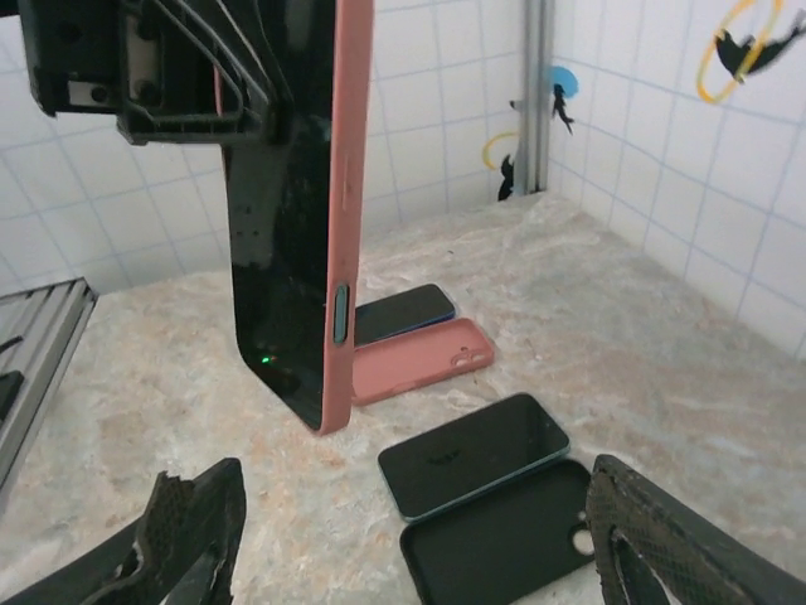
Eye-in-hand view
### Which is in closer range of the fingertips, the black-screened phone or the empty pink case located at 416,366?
The black-screened phone — that one's closer.

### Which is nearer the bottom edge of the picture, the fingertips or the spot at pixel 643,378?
The fingertips are nearer the bottom of the picture than the spot at pixel 643,378.

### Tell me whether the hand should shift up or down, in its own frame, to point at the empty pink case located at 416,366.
In the gripper frame, pointing straight at the empty pink case located at 416,366 requires the gripper to move down.

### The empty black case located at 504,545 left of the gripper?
No

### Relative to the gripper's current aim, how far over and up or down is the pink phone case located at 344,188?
Just 2.0 cm to the left and 4.2 cm up.

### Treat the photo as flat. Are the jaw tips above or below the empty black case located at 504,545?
The jaw tips appear above the empty black case located at 504,545 in the photo.

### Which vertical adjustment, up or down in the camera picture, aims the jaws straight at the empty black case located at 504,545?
Should be down.

